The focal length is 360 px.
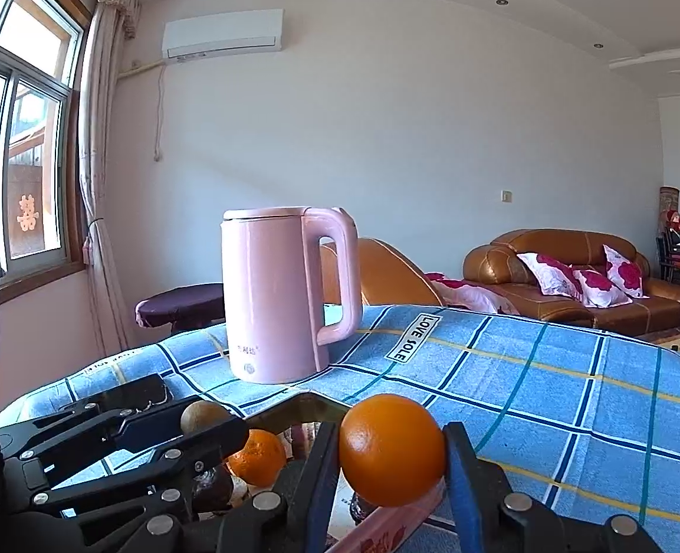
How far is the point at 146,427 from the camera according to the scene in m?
0.15

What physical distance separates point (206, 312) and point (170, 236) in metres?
0.72

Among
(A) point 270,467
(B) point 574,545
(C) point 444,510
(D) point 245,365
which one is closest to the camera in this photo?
(B) point 574,545

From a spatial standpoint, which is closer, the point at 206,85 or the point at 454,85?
the point at 206,85

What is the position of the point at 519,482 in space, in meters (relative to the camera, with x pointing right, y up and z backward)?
(0.134, -0.153, -0.216)

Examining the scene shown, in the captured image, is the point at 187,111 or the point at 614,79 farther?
the point at 614,79

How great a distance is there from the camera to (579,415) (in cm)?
27.5

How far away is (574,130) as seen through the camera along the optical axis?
2.63 m

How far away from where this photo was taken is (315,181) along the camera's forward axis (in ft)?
7.62

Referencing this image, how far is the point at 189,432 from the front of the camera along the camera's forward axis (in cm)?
14.4

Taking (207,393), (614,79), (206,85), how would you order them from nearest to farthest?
1. (207,393)
2. (206,85)
3. (614,79)

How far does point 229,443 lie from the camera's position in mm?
155

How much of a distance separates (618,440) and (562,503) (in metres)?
0.10

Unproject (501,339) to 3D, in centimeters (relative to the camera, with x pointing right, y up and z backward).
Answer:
(19.6, -7.4, -40.7)

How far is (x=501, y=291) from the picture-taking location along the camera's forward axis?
2.04 metres

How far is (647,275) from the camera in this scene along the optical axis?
2.48m

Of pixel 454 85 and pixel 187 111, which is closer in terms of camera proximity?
pixel 187 111

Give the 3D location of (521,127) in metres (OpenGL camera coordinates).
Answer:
(1.418, 1.292, -2.536)

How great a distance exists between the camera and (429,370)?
0.40m

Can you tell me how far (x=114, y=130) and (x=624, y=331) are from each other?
3.64m

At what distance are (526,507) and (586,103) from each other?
385.8 cm

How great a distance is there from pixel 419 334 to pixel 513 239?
2.33 meters

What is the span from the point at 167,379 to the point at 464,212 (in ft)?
8.12
